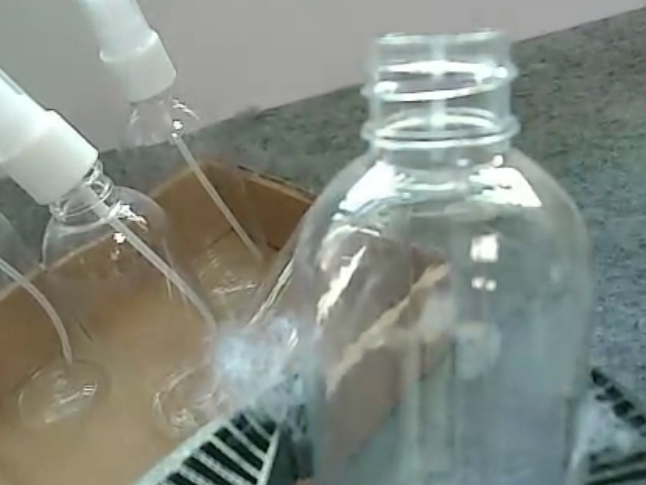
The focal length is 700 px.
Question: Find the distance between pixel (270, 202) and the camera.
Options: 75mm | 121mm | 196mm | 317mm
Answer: 317mm

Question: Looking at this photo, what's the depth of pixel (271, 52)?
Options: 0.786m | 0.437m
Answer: 0.437m

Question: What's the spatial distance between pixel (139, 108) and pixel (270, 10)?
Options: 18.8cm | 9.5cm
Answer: 18.8cm

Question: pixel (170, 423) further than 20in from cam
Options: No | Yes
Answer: No

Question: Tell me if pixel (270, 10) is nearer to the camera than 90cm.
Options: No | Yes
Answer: Yes

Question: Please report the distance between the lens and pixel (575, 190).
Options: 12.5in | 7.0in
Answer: 12.5in

